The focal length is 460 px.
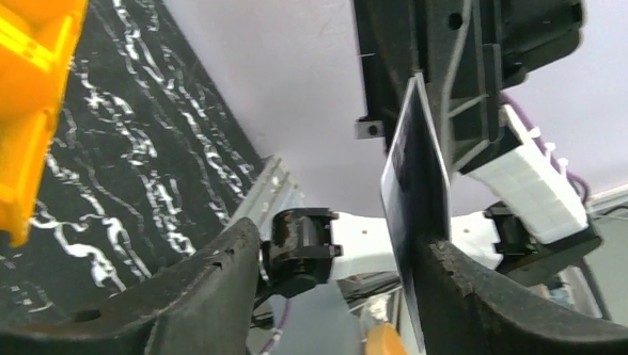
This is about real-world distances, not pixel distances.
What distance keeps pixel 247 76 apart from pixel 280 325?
38.3cm

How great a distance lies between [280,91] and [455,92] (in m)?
0.54

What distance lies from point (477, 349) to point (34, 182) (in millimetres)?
367

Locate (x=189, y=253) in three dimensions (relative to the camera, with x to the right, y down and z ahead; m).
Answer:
(-0.140, 0.086, 0.533)

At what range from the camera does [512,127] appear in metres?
0.36

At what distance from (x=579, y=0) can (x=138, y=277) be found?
43.2 cm

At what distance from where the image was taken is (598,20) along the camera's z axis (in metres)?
0.61

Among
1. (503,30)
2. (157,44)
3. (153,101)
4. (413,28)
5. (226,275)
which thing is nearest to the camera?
(226,275)

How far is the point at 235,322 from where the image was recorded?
120mm

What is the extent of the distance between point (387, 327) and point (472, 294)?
855 millimetres

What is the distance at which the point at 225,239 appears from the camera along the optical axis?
0.411 ft

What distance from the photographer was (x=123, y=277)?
0.44 meters

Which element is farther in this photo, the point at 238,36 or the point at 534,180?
the point at 238,36

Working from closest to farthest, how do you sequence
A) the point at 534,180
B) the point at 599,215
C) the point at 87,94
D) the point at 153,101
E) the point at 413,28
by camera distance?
the point at 413,28
the point at 534,180
the point at 87,94
the point at 153,101
the point at 599,215

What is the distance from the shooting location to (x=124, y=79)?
0.55 meters

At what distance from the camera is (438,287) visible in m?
0.11

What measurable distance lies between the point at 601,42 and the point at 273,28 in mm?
472

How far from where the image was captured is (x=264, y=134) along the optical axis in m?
0.79

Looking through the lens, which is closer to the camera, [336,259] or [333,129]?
[336,259]

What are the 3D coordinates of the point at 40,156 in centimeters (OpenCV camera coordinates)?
(-21.1, -1.7, 36.7)

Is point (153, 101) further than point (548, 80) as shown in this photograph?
No

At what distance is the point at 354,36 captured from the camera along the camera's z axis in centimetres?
68.4

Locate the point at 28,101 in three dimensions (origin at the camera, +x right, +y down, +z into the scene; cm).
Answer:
(-22.3, -5.9, 37.1)
